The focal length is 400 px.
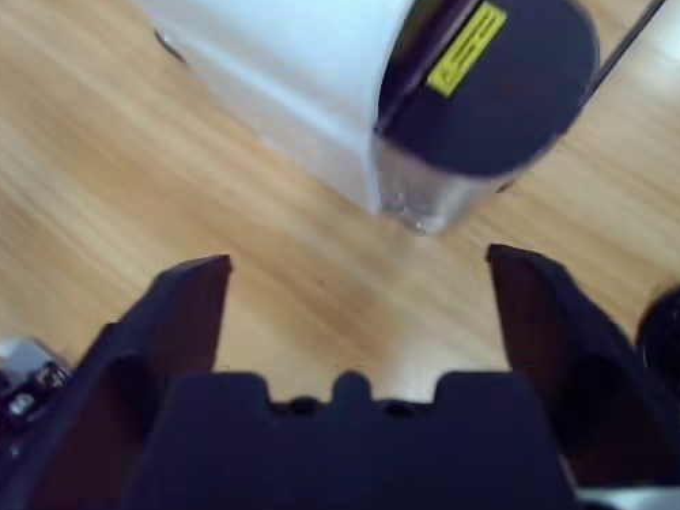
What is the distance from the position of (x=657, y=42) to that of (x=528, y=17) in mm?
257

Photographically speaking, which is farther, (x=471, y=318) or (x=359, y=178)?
(x=471, y=318)

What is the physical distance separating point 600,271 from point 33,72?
21.91 inches

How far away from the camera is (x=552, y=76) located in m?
0.180

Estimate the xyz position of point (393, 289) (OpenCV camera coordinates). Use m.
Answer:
(0.046, 0.029, 0.341)

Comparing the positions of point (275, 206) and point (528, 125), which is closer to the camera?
point (528, 125)

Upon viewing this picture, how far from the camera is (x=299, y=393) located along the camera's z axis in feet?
1.104

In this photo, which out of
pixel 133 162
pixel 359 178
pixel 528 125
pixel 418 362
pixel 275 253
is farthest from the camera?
pixel 133 162

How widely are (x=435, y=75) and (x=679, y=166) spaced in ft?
0.906

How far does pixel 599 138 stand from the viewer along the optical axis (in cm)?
33.9

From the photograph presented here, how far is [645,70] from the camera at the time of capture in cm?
34.2

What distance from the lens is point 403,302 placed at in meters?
0.338

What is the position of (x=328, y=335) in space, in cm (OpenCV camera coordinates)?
(-1.0, 6.9, 34.1)

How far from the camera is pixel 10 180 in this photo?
0.396m

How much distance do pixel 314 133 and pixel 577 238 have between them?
9.32 inches

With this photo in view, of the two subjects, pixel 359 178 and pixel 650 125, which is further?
pixel 650 125

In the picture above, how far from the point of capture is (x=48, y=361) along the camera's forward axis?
0.352 m

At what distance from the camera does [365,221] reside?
0.352 m

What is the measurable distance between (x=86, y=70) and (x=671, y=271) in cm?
55.4

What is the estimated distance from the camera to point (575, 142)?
0.341 m

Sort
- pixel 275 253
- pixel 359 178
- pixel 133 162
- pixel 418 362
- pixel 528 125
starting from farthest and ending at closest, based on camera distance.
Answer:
1. pixel 133 162
2. pixel 275 253
3. pixel 418 362
4. pixel 359 178
5. pixel 528 125

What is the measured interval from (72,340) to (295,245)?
0.723 feet

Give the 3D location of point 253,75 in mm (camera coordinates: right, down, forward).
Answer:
(-47, -97, 227)
